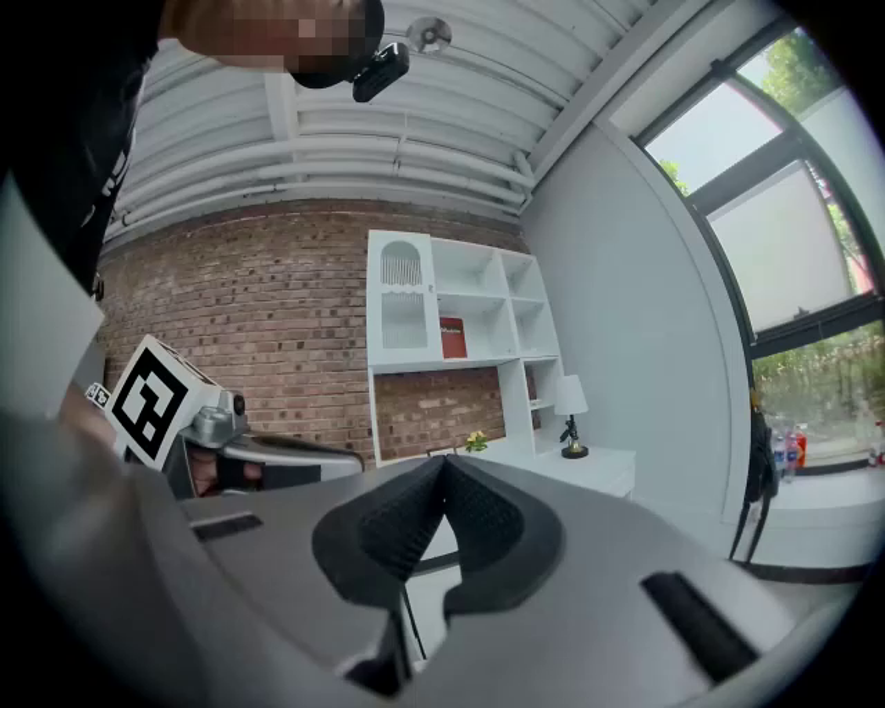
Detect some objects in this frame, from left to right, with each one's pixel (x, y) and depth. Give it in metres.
- white shelf cabinet: [412, 280]; 0.919 m
- red book: [454, 345]; 1.113 m
- white table lamp: [570, 397]; 0.882 m

